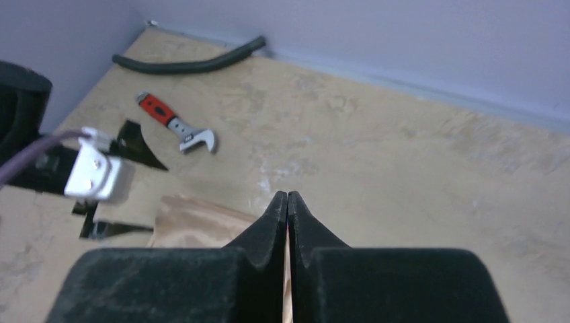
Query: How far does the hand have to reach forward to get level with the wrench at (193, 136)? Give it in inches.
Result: 11.5
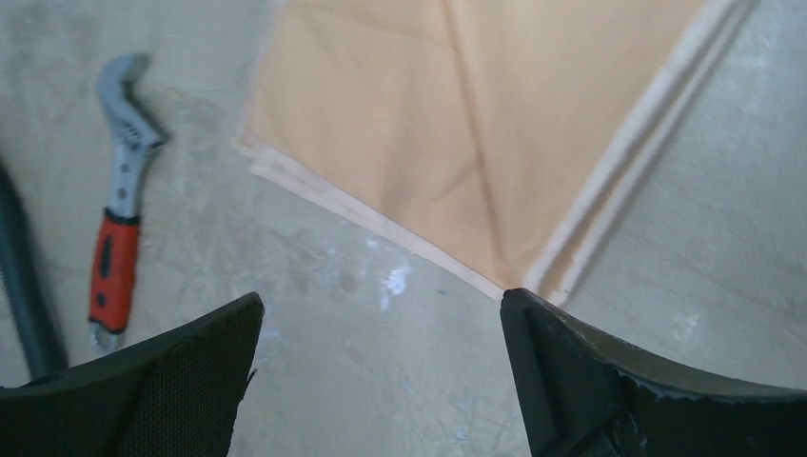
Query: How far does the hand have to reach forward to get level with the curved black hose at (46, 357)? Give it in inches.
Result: 3.4
